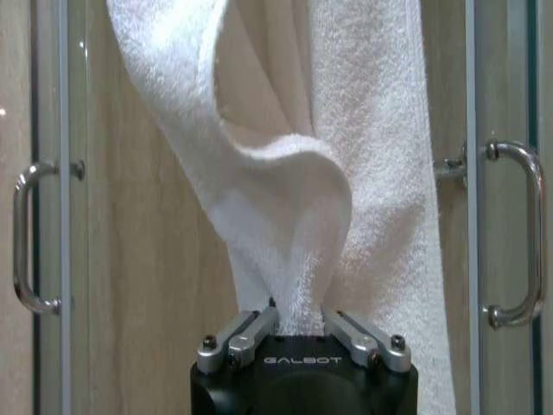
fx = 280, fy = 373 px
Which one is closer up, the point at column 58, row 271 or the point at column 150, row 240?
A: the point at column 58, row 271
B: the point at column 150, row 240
A
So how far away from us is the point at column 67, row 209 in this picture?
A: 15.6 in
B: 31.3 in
A
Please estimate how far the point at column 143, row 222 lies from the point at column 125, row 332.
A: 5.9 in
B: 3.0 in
A
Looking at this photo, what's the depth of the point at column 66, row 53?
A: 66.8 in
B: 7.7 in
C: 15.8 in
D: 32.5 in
C
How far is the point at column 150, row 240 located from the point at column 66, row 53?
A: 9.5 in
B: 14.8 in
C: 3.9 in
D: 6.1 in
A
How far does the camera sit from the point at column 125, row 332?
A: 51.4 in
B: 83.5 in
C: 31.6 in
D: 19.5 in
D
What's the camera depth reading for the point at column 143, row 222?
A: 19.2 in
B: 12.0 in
A
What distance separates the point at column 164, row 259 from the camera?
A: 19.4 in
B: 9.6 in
A
